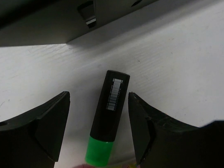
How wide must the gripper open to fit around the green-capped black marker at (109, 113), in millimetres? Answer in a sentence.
The green-capped black marker at (109, 113) is roughly 27 mm across.

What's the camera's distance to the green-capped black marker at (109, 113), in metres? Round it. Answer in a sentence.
The z-distance from the camera to the green-capped black marker at (109, 113) is 0.16 m.

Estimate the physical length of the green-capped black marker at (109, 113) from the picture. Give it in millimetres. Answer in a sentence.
The estimate for the length of the green-capped black marker at (109, 113) is 105 mm.

